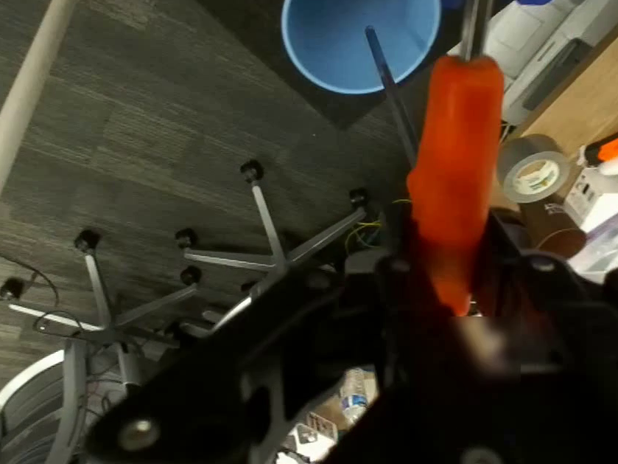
please estimate depth for point [278, 187]
1. 6 feet 2. 4 feet 3. 3 feet 4. 2 feet
Answer:
1.
Do you think point [470, 449] or point [197, 214] is closer to the camera?
1. point [470, 449] 2. point [197, 214]
Answer:
1.
Between point [580, 239] and point [64, 299], how much farther out is the latter?
1. 9 feet 2. 4 feet 3. 1 foot 4. 2 feet
Answer:
2.
Checking: how far is point [174, 52] from my camera right now?
1. 8 feet 2. 5 feet
Answer:
2.
Looking at this photo, what's the depth of point [50, 104]?
1. 5 feet 2. 8 feet 3. 13 feet
Answer:
1.
Now find how far point [580, 239] is from point [174, 52].
1. 5 feet 2. 4 feet
Answer:
2.
need distance point [64, 299] to point [278, 187]
1. 2 feet 2. 3 feet
Answer:
2.
